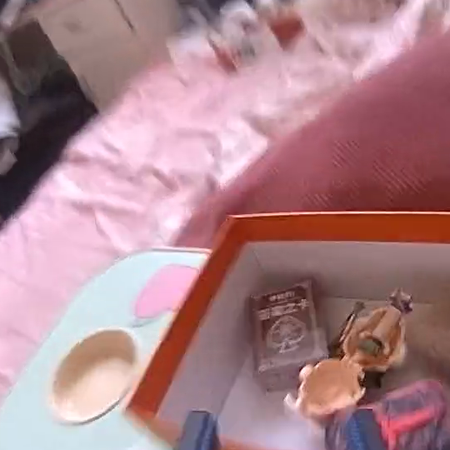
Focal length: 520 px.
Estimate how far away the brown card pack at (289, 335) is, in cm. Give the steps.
True span ≈ 4.1 cm
Edges: (252, 345), (321, 328)
Span in pixels = √((321 - 252)² + (345 - 328)²) = 71 px
Distance from the camera = focal length · true span / span in pixels = 520 · 4.1 / 71 = 30.0 cm
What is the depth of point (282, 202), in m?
0.36
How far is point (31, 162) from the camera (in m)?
1.76
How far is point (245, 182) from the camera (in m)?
0.40
